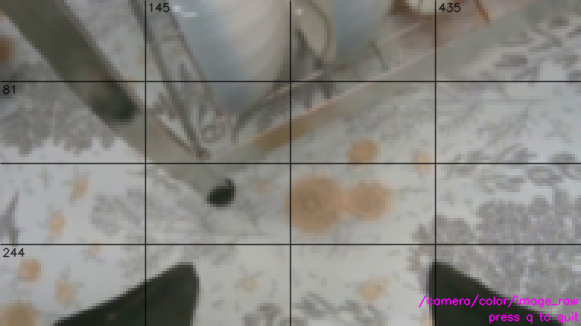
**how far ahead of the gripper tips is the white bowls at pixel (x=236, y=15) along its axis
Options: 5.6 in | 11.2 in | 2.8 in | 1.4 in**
5.6 in

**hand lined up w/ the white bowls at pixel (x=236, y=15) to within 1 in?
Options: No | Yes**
No

